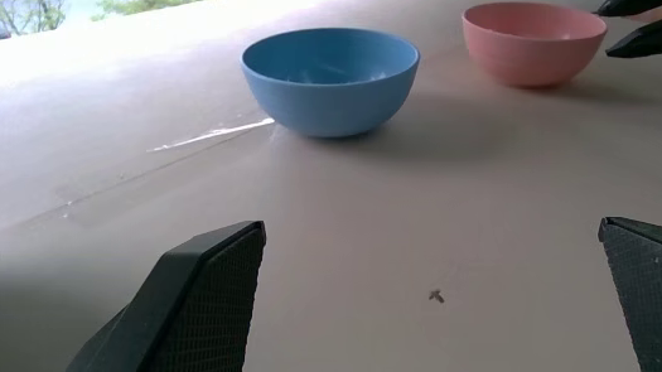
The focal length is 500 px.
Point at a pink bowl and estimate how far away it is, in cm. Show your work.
Pixel: (527, 44)
Opposite edges: (467, 44), (599, 44)
Span in pixels = 599 − 467 = 132 px
Real span ≈ 11.3 cm
Distance from the camera = focal length × real span ÷ span in pixels = 500 × 11.3 ÷ 132 = 42.8 cm
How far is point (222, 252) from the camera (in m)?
0.08
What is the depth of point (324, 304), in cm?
23.6
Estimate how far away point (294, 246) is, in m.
0.27
